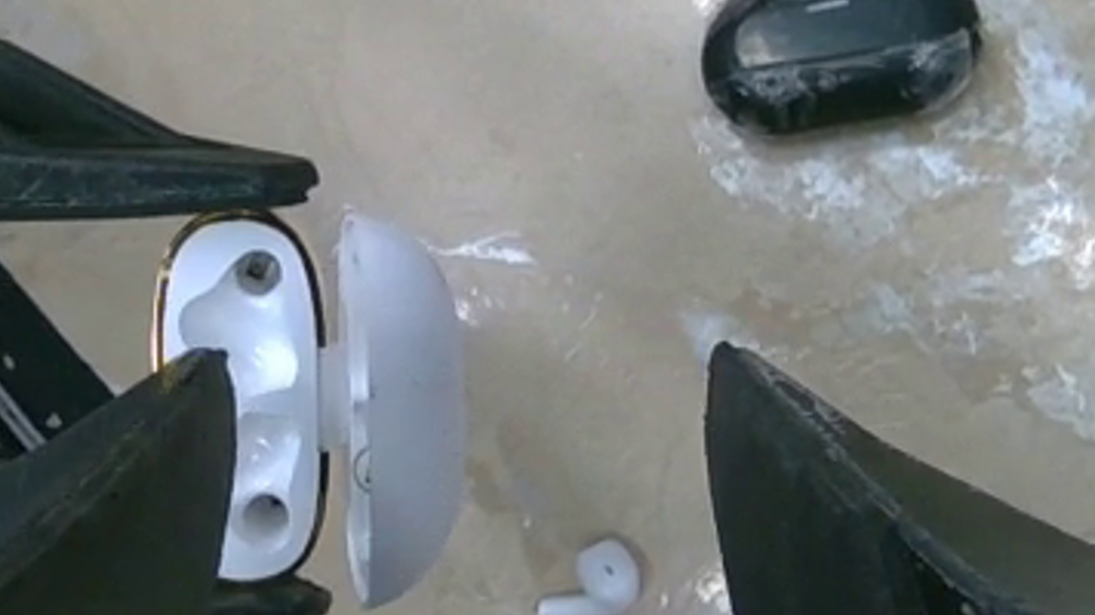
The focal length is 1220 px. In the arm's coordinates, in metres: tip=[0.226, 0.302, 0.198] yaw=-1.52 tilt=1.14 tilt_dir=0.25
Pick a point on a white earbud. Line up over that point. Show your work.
White earbud: pixel (607, 564)
Where the gripper would land: (753, 436)
Offset right in the picture ≈ -0.038 m
Offset up in the picture ≈ -0.032 m
Picture right, in the arm's axes = (cos(yaw), sin(yaw)) = (cos(-1.52), sin(-1.52)) = (0.051, -0.999)
Picture up, in the arm's axes = (-sin(yaw), cos(yaw)) = (0.999, 0.051)
Move = offset right × picture right + offset up × picture up = -0.038 × (0.051, -0.999) + (-0.032) × (0.999, 0.051) = (-0.034, 0.036) m
Target = tip + move = (0.226, 0.302) + (-0.034, 0.036) = (0.192, 0.338) m
Length of the move = √((-0.034)² + 0.036²) = 0.050 m
Lined up before the move (within 0.02 m)? 0.050 ≥ 0.02, so no
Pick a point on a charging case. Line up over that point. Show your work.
Charging case: pixel (367, 395)
Where the gripper would land: (753, 436)
Offset right in the picture ≈ -0.015 m
Offset up in the picture ≈ -0.002 m
Picture right, in the arm's axes = (cos(yaw), sin(yaw)) = (cos(-1.52), sin(-1.52)) = (0.051, -0.999)
Picture up, in the arm's axes = (-sin(yaw), cos(yaw)) = (0.999, 0.051)
Move = offset right × picture right + offset up × picture up = -0.015 × (0.051, -0.999) + (-0.002) × (0.999, 0.051) = (-0.003, 0.015) m
Target = tip + move = (0.226, 0.302) + (-0.003, 0.015) = (0.223, 0.317) m
Length of the move = √((-0.003)² + 0.015²) = 0.015 m
Lined up before the move (within 0.02 m)? 0.015 < 0.02, so yes
